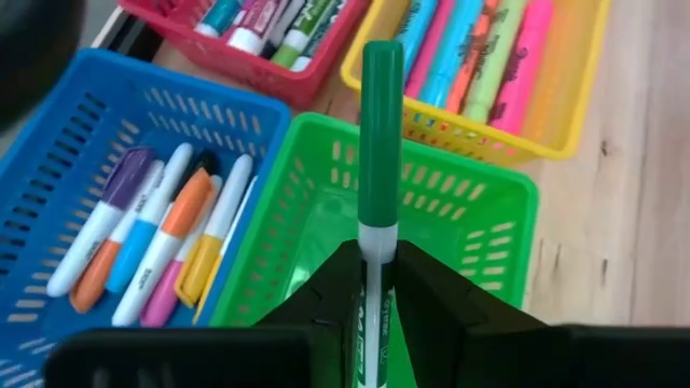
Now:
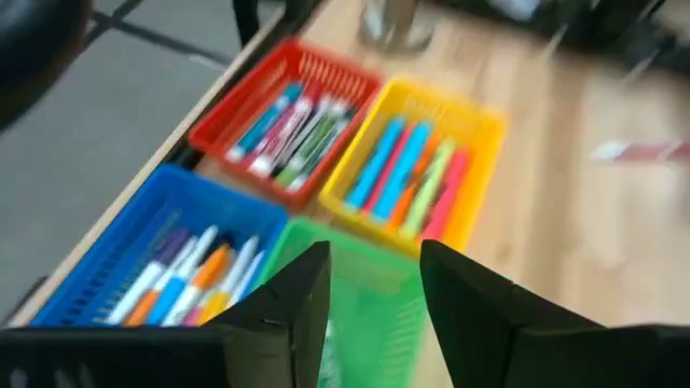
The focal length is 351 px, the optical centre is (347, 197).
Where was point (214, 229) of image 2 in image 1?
[186, 149]
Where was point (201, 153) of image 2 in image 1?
[155, 38]
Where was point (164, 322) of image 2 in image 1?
[131, 285]
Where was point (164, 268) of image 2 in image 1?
[121, 210]
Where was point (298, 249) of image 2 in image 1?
[313, 163]
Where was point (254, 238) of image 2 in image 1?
[247, 154]
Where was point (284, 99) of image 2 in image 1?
out of view
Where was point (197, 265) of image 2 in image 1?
[169, 202]
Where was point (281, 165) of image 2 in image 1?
[275, 43]
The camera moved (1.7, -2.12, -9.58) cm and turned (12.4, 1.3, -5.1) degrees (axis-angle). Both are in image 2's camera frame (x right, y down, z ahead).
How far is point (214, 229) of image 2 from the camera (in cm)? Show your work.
Same point in image 1: (186, 149)
Lens distortion: small
Without the rotation = (186, 149) rotated by (-12.4, -1.3, 5.1) degrees = (180, 211)
Parallax in x = 180 - 214 = -34 px
Pixels from centre = 180 - 347 = -167 px
Depth = (focal length * move right - pixels from centre * move ahead) / parallax = (351 * 1.7 - (-167) * (-9.58)) / (-34) = (596.7 - 1599.86) / (-34) = -1003.16 / (-34) = 29.5 cm
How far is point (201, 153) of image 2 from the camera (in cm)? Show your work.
Same point in image 1: (155, 38)
Lens distortion: small
Without the rotation = (155, 38) rotated by (-12.4, -1.3, 5.1) degrees = (170, 106)
Parallax in y = 106 - 153 = -47 px
Pixels from centre = 106 - 197 = -91 px
Depth = (focal length * move down - pixels from centre * move ahead) / parallax = (351 * (-2.12) - (-91) * (-9.58)) / (-47) = (-744.12 - 871.78) / (-47) = -1615.9 / (-47) = 34.4 cm
